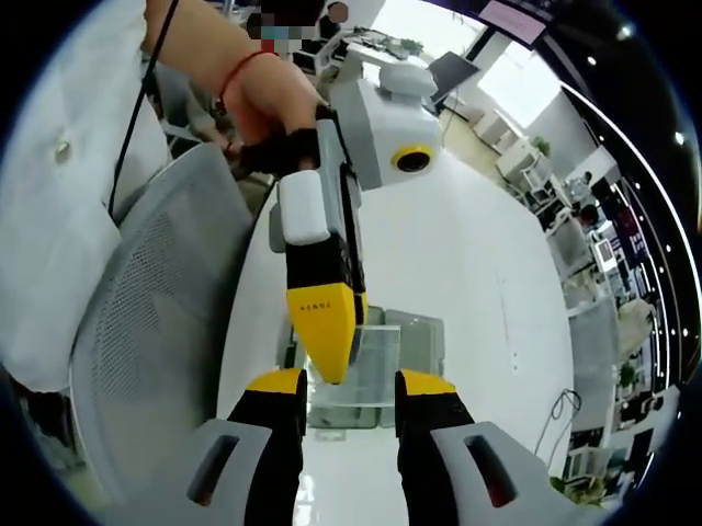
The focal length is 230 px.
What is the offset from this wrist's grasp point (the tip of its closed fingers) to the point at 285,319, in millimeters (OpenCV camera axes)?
(-92, 6, 170)

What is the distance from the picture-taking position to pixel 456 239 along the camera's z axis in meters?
0.51

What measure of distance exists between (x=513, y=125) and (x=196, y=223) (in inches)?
214.59

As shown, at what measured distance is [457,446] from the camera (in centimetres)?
4.6

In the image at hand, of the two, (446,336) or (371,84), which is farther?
(446,336)

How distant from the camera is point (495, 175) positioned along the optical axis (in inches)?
113.88

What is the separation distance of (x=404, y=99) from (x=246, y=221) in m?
0.28

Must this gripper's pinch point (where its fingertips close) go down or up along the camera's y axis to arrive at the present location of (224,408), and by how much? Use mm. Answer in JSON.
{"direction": "down", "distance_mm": 110}

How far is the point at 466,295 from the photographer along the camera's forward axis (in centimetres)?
44.3

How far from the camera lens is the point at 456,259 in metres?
0.48

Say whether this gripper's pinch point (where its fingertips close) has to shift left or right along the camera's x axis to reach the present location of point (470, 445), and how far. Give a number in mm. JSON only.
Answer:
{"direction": "right", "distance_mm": 32}

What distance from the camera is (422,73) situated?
0.10 m

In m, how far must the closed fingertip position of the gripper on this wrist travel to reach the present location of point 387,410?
0.19

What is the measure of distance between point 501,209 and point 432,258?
0.51 metres

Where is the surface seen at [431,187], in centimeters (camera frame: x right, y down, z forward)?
(20.9, -21.2, 56.1)

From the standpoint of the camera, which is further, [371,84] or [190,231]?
[190,231]

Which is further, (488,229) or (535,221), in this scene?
(535,221)

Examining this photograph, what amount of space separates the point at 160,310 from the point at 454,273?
0.50 metres

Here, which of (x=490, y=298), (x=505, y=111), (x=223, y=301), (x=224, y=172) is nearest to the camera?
(x=224, y=172)

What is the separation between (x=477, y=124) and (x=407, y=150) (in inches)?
198.88

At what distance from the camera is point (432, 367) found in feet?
1.04

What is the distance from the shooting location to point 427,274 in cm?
42.3

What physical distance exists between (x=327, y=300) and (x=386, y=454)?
30.4 cm

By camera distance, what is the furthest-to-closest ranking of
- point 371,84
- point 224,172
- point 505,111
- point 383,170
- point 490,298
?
point 505,111 → point 490,298 → point 224,172 → point 383,170 → point 371,84

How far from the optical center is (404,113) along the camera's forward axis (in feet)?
0.35

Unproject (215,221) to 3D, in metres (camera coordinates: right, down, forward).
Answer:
(-0.173, -0.059, 0.254)

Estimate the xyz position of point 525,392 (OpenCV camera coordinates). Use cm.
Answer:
(44.3, 31.7, 40.3)
